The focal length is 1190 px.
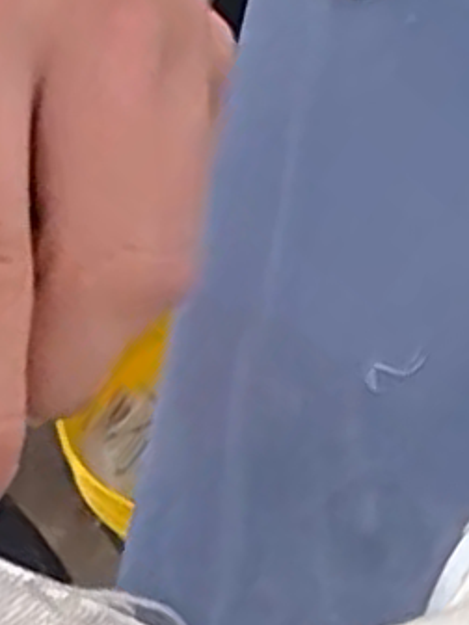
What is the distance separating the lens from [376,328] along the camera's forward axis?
85.1 cm

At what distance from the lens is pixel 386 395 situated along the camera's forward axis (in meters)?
0.80

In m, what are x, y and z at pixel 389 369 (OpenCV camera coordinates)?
(0.108, 0.039, 0.814)

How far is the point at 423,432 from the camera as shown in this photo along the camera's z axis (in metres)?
0.78

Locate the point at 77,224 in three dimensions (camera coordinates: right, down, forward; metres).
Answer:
(-0.026, -0.015, 0.205)

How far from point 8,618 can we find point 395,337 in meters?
0.66

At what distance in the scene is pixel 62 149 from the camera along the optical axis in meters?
0.21

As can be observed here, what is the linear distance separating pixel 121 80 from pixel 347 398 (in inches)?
24.09

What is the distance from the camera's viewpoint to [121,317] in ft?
0.71

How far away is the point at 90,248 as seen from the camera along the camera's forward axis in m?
0.21

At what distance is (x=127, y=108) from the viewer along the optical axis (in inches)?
8.30

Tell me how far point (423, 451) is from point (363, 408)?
52mm

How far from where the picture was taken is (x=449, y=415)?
0.78 m

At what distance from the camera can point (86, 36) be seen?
20.7 cm

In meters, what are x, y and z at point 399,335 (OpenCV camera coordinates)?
(0.118, 0.017, 0.845)
